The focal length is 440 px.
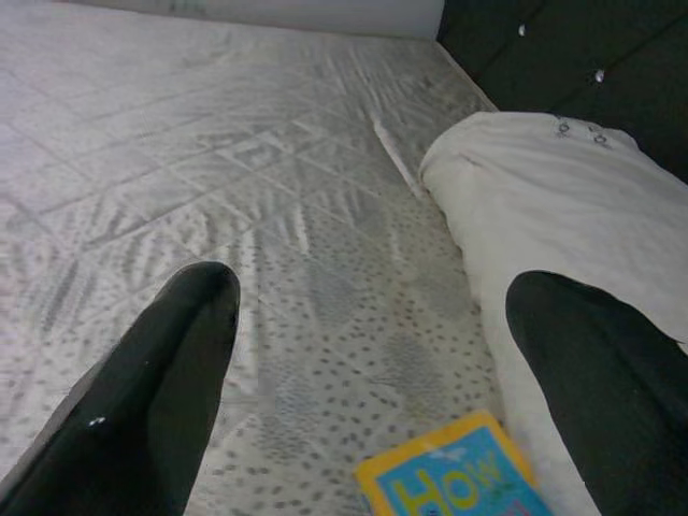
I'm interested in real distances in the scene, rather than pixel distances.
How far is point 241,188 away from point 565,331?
0.656m

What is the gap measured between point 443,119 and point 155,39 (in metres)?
0.731

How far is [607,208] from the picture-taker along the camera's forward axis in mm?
495

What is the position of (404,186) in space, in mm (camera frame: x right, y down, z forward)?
(99, -127, 772)

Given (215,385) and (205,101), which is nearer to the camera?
(215,385)

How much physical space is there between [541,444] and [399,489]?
0.445 ft

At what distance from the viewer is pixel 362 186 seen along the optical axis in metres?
0.749

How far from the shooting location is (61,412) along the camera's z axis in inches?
2.38

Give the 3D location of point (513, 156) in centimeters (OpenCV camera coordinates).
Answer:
(22.8, -14.1, 60.1)

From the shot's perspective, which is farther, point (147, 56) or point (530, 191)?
point (147, 56)

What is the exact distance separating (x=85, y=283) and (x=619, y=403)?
1.869ft

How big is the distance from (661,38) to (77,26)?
1224mm

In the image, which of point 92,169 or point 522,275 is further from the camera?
point 92,169

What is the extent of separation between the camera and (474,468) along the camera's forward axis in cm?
42.3

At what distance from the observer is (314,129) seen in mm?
862

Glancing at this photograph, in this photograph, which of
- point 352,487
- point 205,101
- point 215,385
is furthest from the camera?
point 205,101

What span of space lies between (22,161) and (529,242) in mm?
733

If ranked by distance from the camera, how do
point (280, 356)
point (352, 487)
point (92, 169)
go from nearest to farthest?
point (352, 487)
point (280, 356)
point (92, 169)

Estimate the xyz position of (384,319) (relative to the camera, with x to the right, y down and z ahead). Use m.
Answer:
(0.045, 0.078, 0.547)

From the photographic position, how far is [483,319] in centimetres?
52.2

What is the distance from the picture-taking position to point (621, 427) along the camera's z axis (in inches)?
2.60

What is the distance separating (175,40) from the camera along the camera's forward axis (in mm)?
1078

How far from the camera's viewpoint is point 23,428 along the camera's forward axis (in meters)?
0.391
